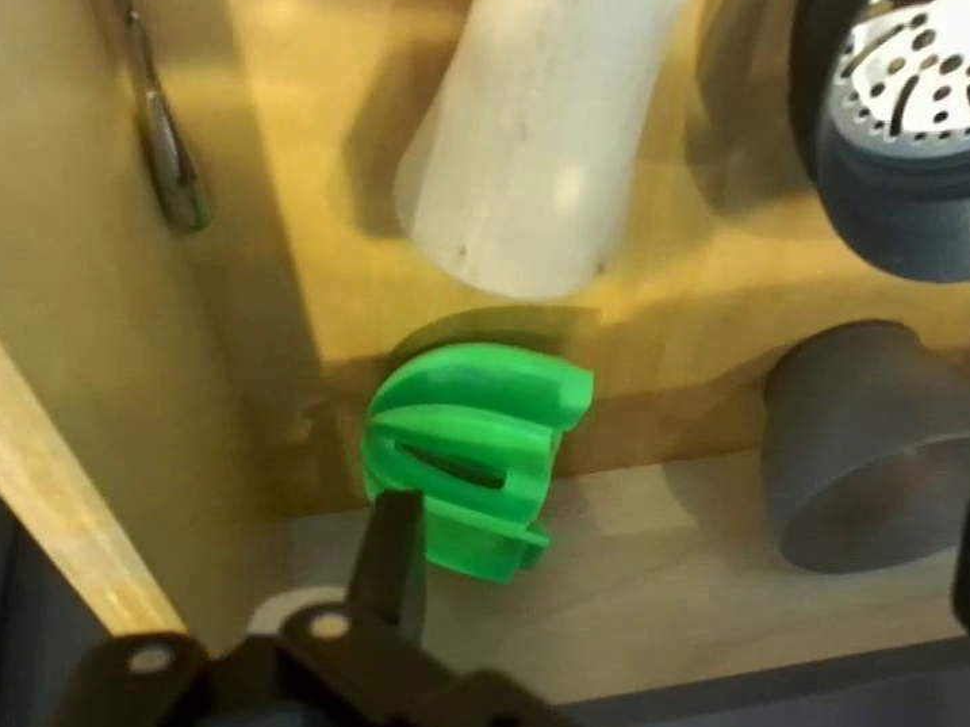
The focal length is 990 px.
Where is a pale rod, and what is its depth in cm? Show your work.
Pixel: (559, 102)
Edges: (454, 52), (645, 117)
Span in the image = √((645 − 454)² + (117 − 52)²) = 202 px
Real span ≈ 3.3 cm
Distance from the camera = focal length × real span ÷ span in the image = 990 × 3.3 ÷ 202 = 16.2 cm
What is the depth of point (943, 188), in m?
0.212
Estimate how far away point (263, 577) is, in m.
0.254
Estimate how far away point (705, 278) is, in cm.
25.3
